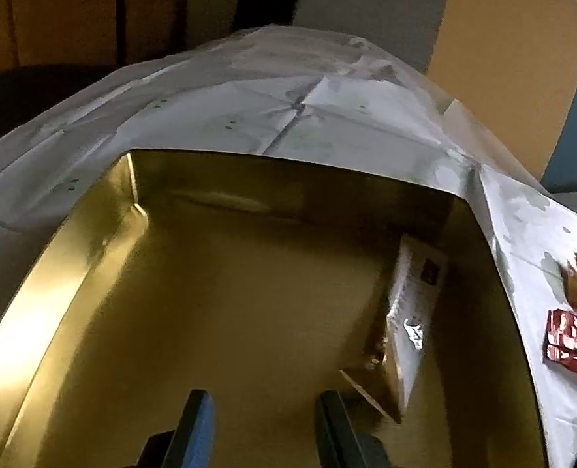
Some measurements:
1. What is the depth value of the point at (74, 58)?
905mm
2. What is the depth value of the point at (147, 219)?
308mm
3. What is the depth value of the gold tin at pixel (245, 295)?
260mm
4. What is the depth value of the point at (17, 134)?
411mm
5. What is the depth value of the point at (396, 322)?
232mm
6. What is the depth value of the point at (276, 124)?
459mm
